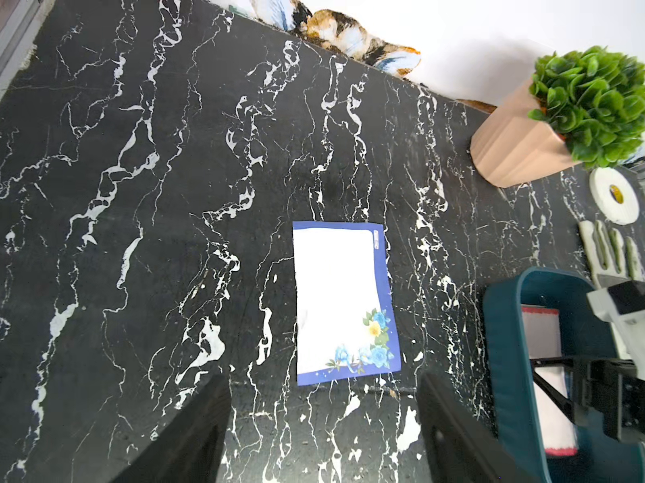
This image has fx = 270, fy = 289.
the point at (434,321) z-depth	346 millimetres
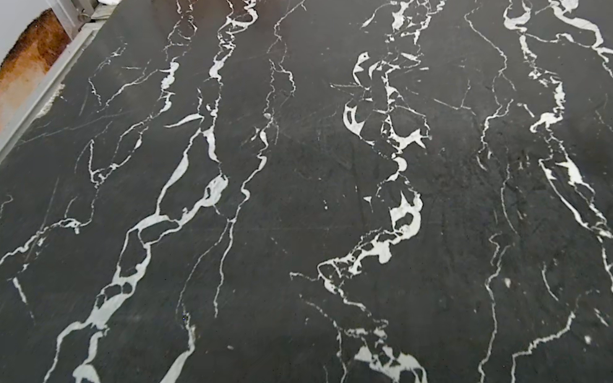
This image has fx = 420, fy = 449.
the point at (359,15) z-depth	315 millimetres
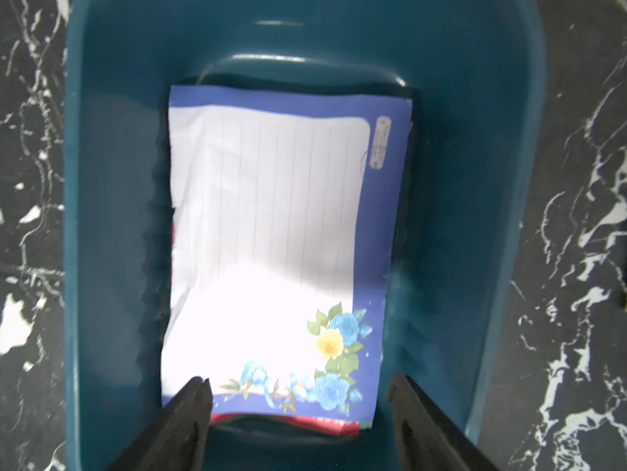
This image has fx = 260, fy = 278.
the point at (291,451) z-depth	158 millimetres
